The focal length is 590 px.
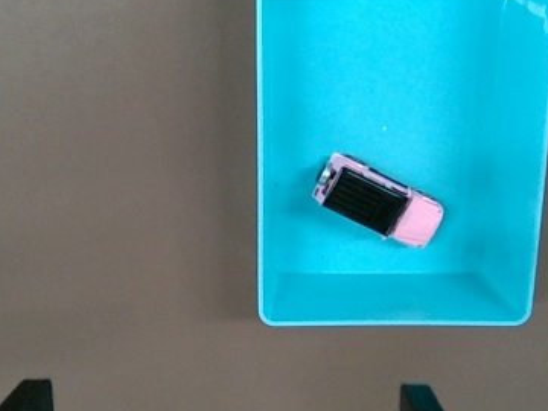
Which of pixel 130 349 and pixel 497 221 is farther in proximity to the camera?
pixel 130 349

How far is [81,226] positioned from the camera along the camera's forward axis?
605 mm

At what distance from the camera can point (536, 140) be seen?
0.477 meters

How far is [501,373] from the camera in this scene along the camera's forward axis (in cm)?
64.7

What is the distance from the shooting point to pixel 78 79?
567 millimetres

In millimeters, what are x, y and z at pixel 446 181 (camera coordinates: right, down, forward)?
(173, -24, 591)

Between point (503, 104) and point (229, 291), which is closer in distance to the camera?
point (503, 104)

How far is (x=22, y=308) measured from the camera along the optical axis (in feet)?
2.060

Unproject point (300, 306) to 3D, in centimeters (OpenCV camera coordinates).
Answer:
(2.5, 9.5, 55.9)

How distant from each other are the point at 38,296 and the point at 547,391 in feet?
1.837

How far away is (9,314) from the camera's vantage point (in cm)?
63.0

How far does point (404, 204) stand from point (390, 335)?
0.164 meters

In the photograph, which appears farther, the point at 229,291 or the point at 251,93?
the point at 229,291

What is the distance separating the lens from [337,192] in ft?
1.788

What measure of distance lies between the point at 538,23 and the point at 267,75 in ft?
0.790

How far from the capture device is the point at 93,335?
2.088 feet

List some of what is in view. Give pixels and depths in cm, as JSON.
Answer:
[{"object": "bin", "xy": [398, 309], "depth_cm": 54.3}]

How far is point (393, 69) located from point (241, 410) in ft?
1.311
